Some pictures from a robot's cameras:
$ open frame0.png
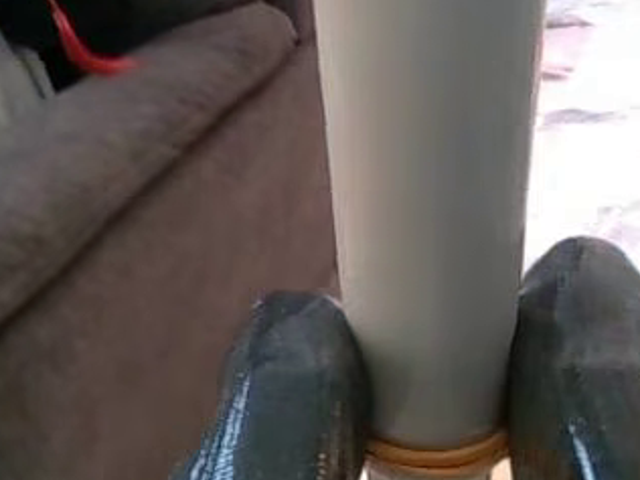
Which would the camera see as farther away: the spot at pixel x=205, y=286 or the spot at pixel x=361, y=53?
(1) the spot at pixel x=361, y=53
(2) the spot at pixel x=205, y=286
(2)

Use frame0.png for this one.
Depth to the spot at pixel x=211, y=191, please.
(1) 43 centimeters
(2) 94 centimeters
(2)

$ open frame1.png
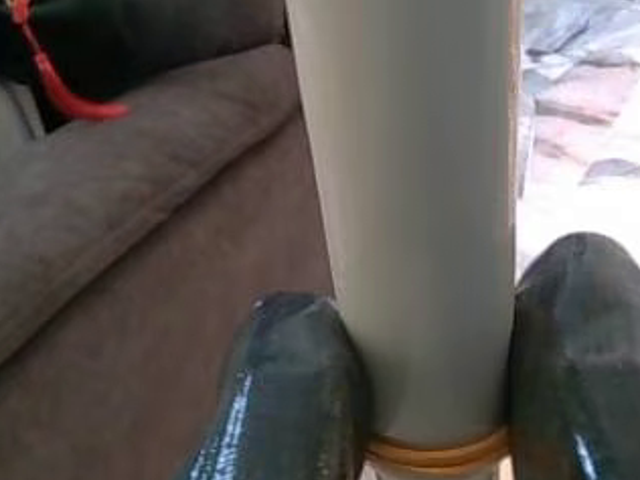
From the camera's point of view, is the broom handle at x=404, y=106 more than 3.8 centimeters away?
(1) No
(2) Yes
(2)

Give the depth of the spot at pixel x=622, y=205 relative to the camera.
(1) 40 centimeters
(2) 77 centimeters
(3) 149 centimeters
(3)

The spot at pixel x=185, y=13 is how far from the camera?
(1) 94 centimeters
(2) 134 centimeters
(1)

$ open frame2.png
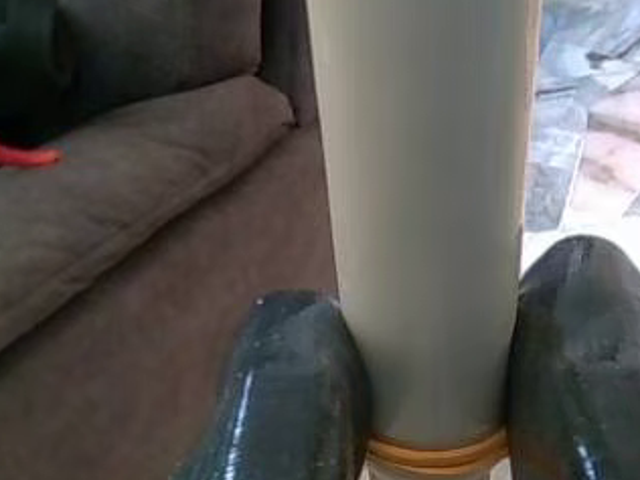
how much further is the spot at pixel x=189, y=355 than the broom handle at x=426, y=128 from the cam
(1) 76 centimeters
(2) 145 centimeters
(1)

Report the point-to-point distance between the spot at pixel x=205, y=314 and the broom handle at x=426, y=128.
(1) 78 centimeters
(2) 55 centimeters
(1)

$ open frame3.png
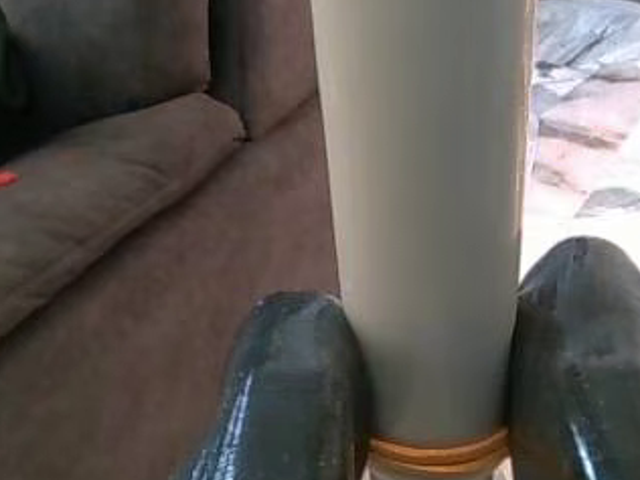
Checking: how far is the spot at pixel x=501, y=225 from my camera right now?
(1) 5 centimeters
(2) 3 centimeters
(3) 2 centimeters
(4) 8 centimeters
(4)

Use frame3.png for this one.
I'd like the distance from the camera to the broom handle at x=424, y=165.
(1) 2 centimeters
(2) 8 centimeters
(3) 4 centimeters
(2)

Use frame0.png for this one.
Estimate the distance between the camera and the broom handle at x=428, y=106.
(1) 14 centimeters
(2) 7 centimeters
(2)

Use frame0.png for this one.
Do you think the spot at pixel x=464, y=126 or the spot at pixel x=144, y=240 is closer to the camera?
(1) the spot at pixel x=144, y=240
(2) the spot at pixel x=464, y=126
(2)

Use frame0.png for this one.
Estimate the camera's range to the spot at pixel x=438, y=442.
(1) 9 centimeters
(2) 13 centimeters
(1)

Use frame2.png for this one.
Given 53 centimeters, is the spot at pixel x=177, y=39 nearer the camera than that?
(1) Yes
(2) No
(2)

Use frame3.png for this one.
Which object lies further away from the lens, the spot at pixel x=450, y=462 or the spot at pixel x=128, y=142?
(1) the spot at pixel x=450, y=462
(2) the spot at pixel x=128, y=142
(2)

